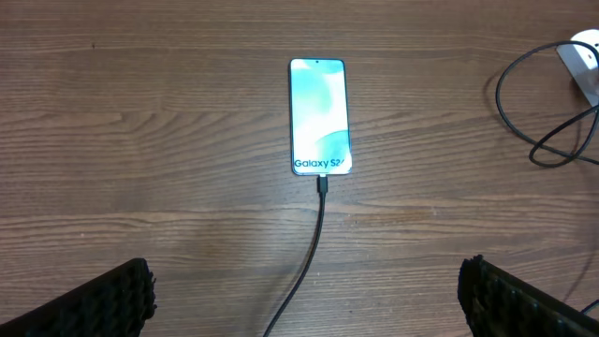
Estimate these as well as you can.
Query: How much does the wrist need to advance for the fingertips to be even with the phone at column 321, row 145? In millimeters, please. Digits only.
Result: 291
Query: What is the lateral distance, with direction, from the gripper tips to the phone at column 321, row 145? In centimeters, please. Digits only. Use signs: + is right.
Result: 2.7
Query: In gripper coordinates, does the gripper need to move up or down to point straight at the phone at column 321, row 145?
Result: down
